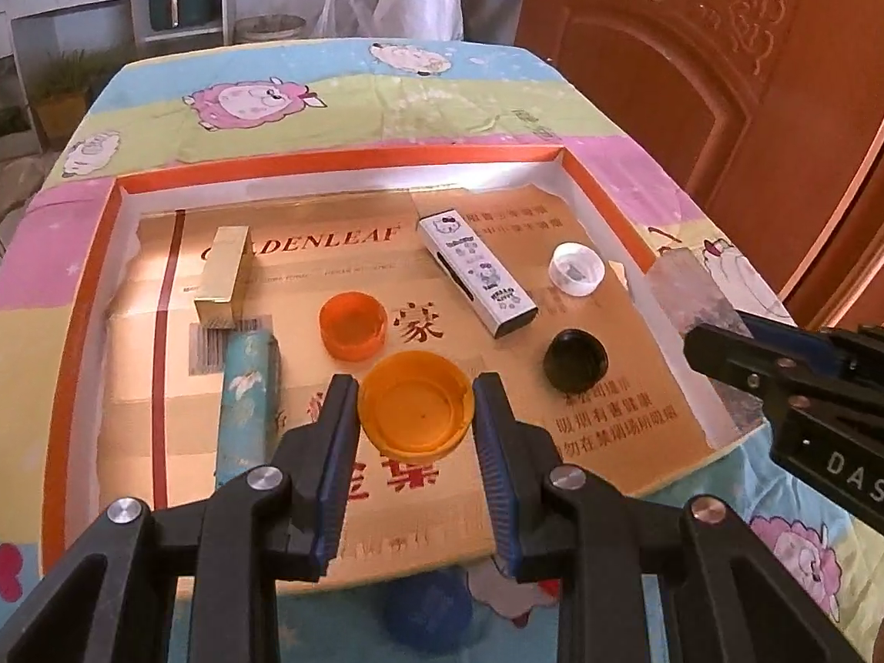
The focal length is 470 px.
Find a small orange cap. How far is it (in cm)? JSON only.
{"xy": [351, 324], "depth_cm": 21.0}
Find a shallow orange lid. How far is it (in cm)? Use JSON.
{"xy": [414, 414], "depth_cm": 12.0}
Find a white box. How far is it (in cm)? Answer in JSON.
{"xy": [474, 272], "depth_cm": 23.5}
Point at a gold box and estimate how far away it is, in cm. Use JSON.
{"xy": [222, 276], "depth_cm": 20.5}
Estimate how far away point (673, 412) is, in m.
0.21
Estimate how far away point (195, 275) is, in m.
0.23
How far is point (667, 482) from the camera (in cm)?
17.1
